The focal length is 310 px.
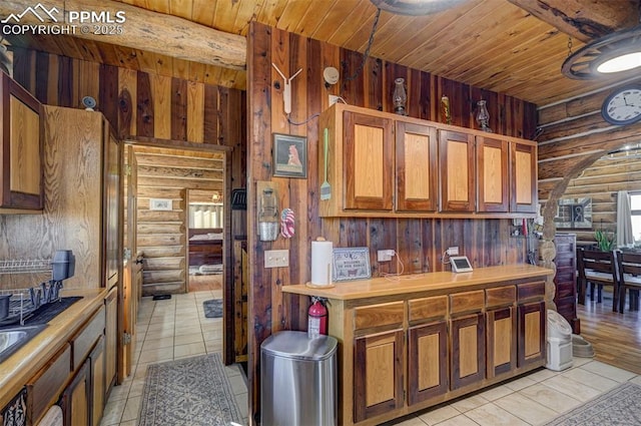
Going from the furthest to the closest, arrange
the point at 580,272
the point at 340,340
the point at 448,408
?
1. the point at 580,272
2. the point at 448,408
3. the point at 340,340

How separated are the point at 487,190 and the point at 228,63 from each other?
2.50m

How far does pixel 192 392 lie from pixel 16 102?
7.81 ft

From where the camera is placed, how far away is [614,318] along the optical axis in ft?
14.6

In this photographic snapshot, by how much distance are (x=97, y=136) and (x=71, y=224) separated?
2.03 feet

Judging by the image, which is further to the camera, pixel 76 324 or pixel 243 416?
pixel 243 416

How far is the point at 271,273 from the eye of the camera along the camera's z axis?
2.24 meters

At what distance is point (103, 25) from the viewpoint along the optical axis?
6.69 ft

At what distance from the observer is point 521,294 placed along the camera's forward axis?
2.81 m

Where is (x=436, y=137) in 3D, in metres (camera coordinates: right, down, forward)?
(0.97, -0.63, 2.60)

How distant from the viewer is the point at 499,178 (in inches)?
117

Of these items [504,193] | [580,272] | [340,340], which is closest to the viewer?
[340,340]

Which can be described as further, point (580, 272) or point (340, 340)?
point (580, 272)

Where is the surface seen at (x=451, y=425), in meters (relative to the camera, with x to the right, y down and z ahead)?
(0.92, 1.50, 2.19)

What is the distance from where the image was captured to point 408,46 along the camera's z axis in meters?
2.53

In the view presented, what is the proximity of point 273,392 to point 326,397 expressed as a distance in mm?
316

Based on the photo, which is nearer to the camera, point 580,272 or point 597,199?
point 580,272

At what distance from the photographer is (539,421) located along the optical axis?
221 cm

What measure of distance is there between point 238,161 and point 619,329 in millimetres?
5178

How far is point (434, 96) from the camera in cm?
303

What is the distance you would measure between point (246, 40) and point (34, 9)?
125cm

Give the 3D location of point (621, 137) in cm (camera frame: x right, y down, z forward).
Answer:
(293, -73, 303)

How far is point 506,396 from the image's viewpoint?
2551 millimetres
